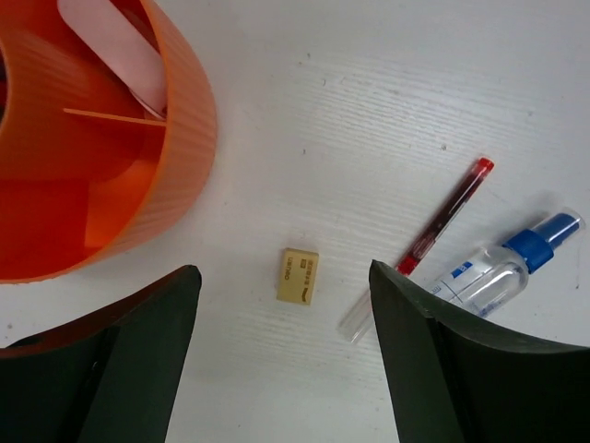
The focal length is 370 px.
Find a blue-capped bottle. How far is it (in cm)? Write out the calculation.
Location: (492, 277)
Edge pixels: (499, 245), (526, 285)
Span in the image = √((526 - 499)² + (285 - 245)²) = 48 px
Actual span ≈ 2.6 cm
Distance = focal length × actual span / span in the image = 370 × 2.6 / 48 = 20.0 cm
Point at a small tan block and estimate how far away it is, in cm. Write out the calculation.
Location: (300, 263)
Edge pixels: (293, 301), (302, 250)
Span in the image = √((302 - 293)² + (301 - 250)²) = 52 px
Actual span ≈ 3.3 cm
Distance = focal length × actual span / span in the image = 370 × 3.3 / 52 = 23.5 cm
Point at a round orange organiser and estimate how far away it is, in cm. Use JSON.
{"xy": [99, 175], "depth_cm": 19.6}
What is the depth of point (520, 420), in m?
0.06
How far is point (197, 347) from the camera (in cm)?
24.8
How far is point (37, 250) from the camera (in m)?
0.17
